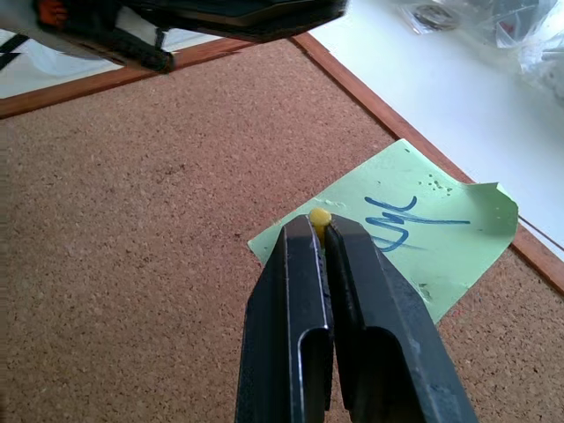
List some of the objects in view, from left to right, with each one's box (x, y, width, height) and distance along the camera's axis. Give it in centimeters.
- cork board: [0, 41, 564, 381]; 20.2 cm
- clear plastic bag: [519, 31, 45, 76]; 28.9 cm

